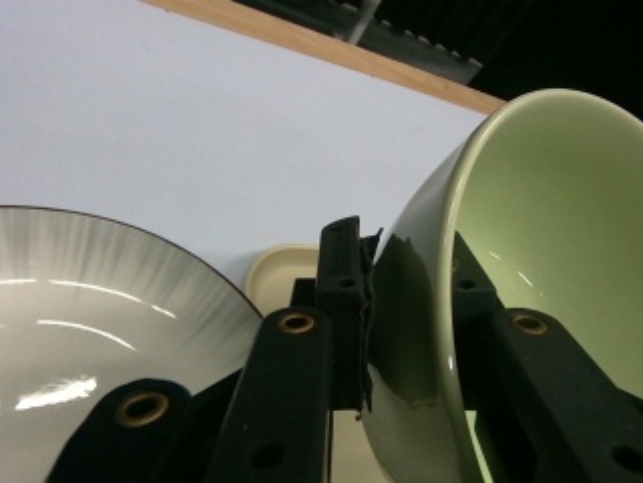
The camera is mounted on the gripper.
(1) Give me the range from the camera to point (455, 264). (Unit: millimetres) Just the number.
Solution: 89
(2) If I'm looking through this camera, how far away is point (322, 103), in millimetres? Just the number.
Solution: 372
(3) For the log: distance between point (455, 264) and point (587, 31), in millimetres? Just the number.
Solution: 1521
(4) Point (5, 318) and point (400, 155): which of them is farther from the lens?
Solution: point (400, 155)
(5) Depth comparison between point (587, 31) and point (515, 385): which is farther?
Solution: point (587, 31)
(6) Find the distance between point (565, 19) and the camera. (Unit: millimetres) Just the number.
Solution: 1306
